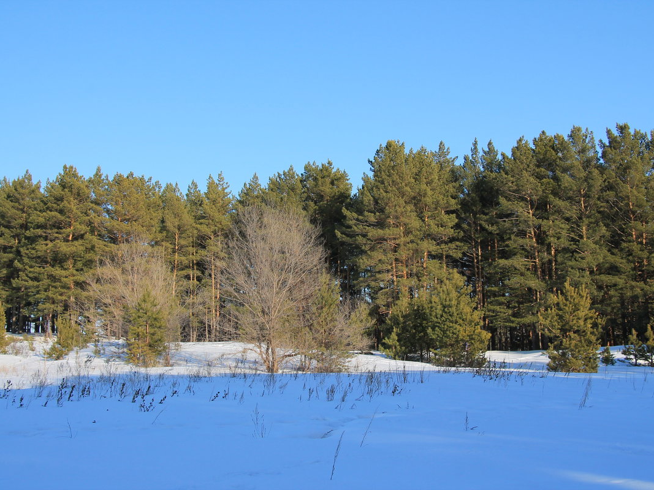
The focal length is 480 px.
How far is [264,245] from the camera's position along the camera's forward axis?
23.5 m

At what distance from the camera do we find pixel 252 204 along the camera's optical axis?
3926cm

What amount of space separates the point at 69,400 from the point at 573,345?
18071 millimetres

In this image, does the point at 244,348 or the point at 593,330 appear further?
the point at 244,348

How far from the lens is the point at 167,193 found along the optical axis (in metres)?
46.2

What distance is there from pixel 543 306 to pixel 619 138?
13.8m

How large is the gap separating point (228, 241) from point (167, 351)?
44.3 feet

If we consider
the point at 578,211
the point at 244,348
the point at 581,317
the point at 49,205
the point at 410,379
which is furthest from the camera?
the point at 49,205

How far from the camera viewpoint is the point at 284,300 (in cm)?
2185

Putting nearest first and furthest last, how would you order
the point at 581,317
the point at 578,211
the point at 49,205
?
the point at 581,317 < the point at 578,211 < the point at 49,205

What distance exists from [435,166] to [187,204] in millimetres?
22910

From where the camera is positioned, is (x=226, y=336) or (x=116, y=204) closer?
(x=226, y=336)

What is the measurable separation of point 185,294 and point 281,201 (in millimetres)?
11272

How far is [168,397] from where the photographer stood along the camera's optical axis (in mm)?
8341

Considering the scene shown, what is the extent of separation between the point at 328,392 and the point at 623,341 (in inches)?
1322

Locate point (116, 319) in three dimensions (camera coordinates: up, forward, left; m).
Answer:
(-4.57, 29.71, 12.91)

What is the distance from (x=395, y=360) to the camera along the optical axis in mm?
24478

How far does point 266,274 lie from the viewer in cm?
2168

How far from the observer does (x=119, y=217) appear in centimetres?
3894

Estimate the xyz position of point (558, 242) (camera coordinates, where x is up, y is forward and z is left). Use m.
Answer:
(0.14, 32.32, -15.45)

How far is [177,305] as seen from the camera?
3049 centimetres

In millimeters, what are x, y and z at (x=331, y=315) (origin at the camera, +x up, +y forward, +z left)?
(-3142, 21656, -218)

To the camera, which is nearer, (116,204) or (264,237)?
(264,237)
